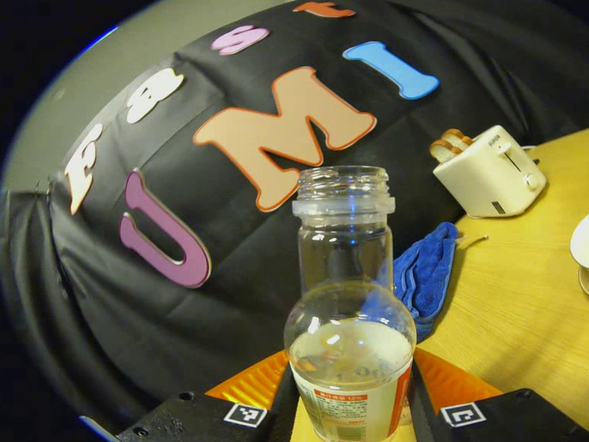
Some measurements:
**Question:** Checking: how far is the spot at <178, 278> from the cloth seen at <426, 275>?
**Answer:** About 0.534 m

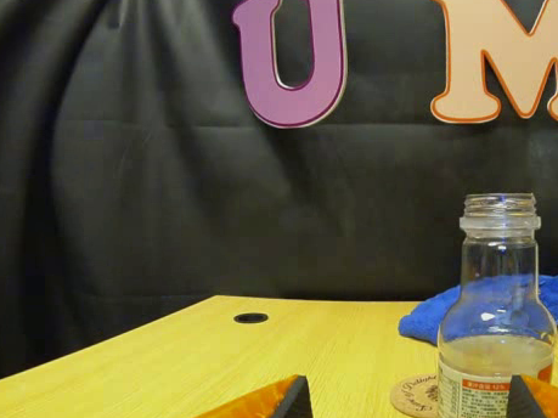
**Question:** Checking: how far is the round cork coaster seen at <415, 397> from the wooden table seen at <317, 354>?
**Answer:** About 0.155 m

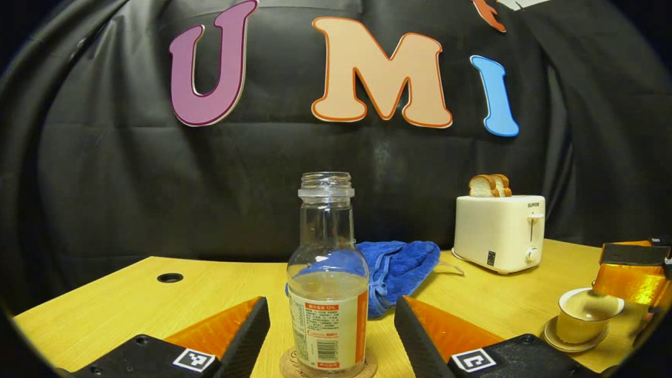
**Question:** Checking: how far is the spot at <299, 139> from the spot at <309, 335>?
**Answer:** About 0.412 m

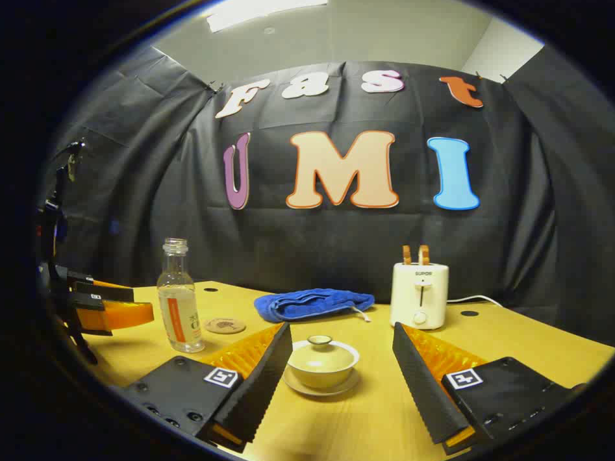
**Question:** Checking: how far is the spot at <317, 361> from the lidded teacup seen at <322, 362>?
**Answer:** About 0.005 m

